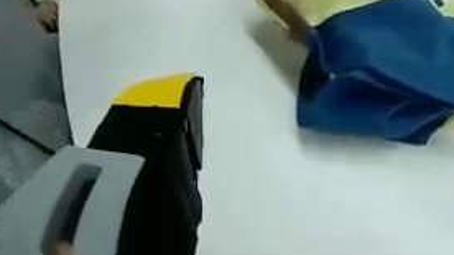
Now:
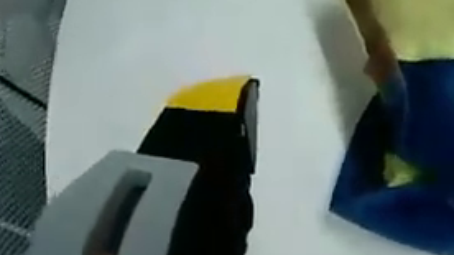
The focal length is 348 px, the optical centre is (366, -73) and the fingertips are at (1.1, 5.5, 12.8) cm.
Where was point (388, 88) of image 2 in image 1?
[309, 42]
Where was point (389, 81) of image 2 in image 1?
[308, 38]
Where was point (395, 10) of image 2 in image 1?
[302, 2]
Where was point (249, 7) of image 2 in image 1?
[203, 37]
